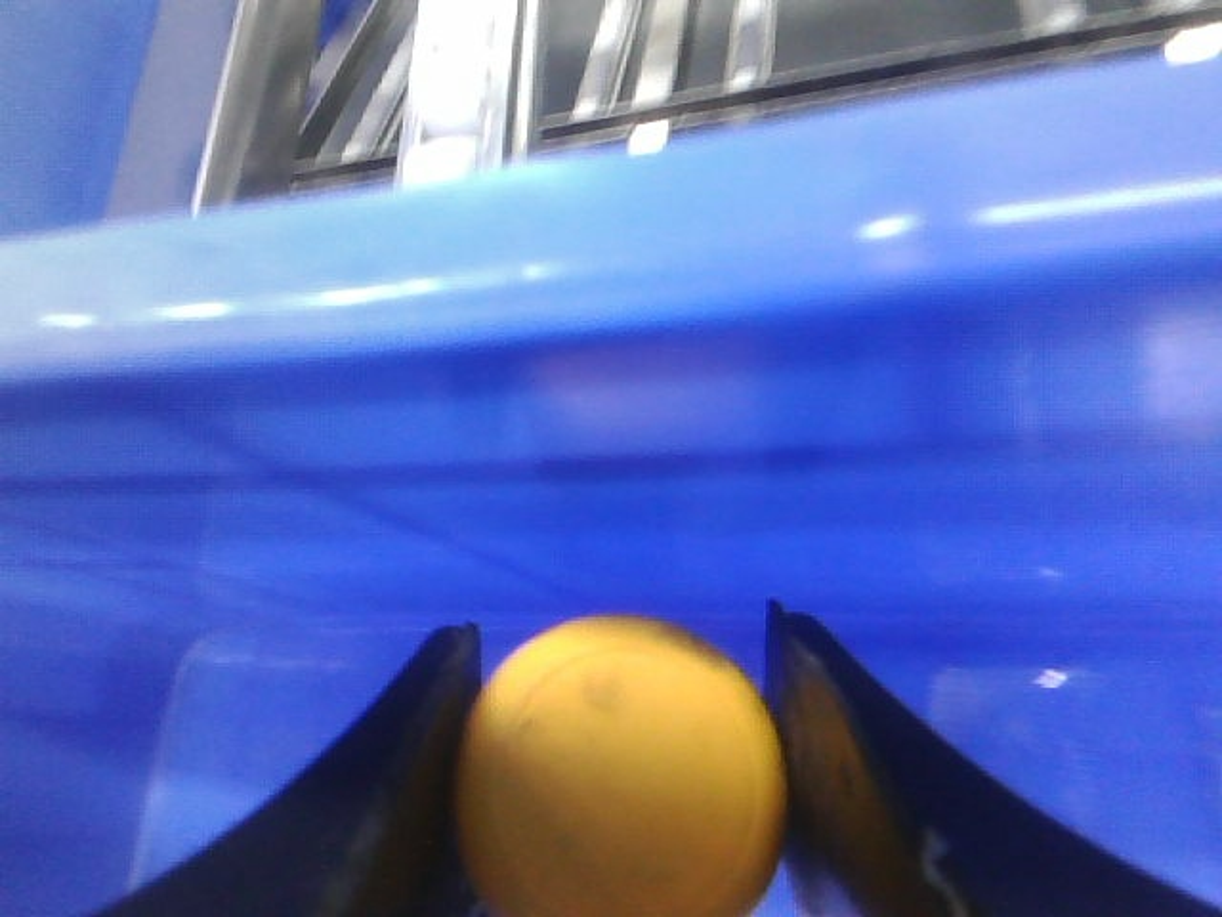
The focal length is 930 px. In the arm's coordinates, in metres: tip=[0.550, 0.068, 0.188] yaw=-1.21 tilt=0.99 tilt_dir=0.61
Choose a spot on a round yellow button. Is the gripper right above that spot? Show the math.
Round yellow button: pixel (625, 784)
Going straight down, the gripper lands at: (624, 692)
Error right in the image ≈ 0.009 m
Error up in the image ≈ -0.016 m
Image right, in the arm's axes = (cos(yaw), sin(yaw)) = (cos(-1.21), sin(-1.21)) = (0.353, -0.936)
Image up, in the arm's axes = (-sin(yaw), cos(yaw)) = (0.936, 0.353)
Move = error right * image right + error up * image up = 0.009 * (0.353, -0.936) + (-0.016) * (0.936, 0.353) = (-0.012, -0.014) m
New position = tip + move = (0.550, 0.068) + (-0.012, -0.014) = (0.538, 0.054) m
Length of the move = sqrt((-0.012)^2 + (-0.014)^2) = 0.018 m
Lined up (within 0.02 m)? 0.018 < 0.02, so yes
